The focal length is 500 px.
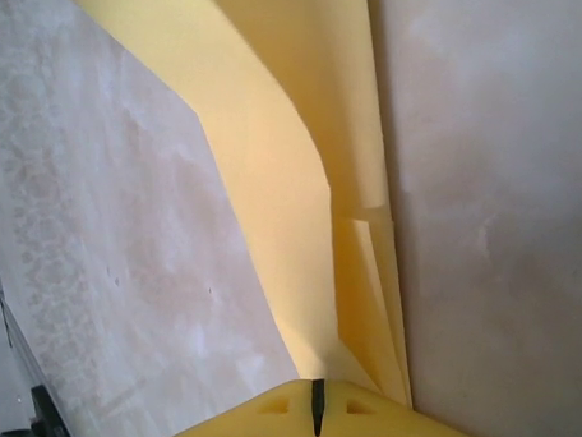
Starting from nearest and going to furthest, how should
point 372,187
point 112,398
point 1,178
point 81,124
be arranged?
point 372,187, point 81,124, point 112,398, point 1,178

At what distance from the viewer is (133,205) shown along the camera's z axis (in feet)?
0.551

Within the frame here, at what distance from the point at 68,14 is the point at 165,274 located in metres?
0.103

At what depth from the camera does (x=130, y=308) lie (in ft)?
0.639

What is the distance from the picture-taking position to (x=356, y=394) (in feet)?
0.272

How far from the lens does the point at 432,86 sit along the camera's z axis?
0.064 m

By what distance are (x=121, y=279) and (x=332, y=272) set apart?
0.137 metres

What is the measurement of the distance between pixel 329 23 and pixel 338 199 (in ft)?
0.081

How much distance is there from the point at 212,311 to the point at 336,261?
0.065 metres

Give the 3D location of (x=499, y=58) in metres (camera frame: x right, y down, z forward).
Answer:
(0.024, -0.018, 0.056)

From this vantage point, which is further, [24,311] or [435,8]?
[24,311]

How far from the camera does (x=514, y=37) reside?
0.177 ft

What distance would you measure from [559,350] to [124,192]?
0.147 meters

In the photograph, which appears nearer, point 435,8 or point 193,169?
point 435,8

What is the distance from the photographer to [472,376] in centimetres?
6.8

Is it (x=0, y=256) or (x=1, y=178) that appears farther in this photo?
(x=0, y=256)

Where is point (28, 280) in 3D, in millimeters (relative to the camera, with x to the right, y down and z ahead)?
(-205, 49, 403)

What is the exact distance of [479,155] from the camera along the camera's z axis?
61 mm

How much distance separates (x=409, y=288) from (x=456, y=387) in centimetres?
1.6

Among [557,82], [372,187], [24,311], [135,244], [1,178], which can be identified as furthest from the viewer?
[24,311]

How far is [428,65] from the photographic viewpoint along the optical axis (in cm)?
6.4

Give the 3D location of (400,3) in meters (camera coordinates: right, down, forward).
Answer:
(0.015, -0.029, 0.066)

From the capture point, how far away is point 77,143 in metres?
0.209
